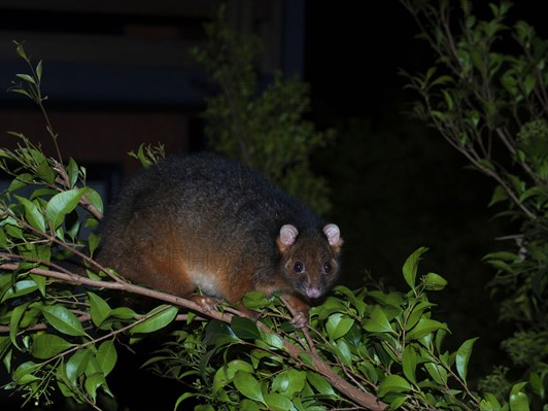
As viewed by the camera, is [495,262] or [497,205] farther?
[497,205]

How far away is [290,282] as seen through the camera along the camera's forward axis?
3.68 meters

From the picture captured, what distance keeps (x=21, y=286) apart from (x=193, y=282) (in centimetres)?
141

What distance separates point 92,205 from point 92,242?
0.41 metres

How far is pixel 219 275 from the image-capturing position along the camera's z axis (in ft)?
12.0

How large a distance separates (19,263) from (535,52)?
275cm

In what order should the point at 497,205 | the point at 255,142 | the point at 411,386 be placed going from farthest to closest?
the point at 497,205
the point at 255,142
the point at 411,386

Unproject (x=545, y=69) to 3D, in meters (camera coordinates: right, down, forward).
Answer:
(1.31, -0.65, 4.45)

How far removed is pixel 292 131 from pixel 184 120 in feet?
5.06

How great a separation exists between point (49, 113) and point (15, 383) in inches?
197

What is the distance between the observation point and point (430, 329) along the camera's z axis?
7.65ft

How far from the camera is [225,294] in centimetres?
364

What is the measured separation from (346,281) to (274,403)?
19.1 ft

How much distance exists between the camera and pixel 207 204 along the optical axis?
3.60m

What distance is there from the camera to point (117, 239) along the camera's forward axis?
11.2 feet

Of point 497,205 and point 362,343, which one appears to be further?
point 497,205

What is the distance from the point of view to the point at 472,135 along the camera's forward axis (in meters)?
4.07

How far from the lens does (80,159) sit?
733 centimetres

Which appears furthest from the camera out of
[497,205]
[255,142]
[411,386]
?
[497,205]

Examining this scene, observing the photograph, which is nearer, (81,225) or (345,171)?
(81,225)

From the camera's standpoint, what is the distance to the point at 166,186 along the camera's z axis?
3.52 m

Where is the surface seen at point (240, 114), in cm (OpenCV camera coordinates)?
(-24, -64, 650)

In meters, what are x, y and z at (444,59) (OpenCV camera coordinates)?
(0.79, -0.68, 4.30)
